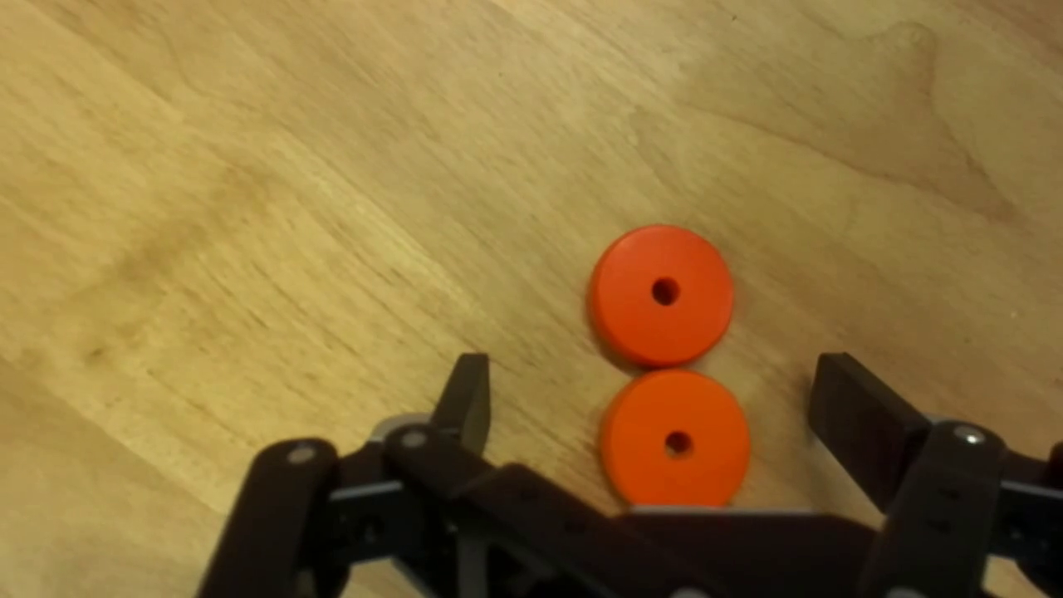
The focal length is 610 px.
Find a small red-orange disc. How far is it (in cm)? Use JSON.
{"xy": [673, 424], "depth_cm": 15.0}
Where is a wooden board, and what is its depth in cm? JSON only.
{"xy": [326, 183], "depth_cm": 16.3}
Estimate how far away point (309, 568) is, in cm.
8.5
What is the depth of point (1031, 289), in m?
0.17
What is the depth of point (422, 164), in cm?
16.5
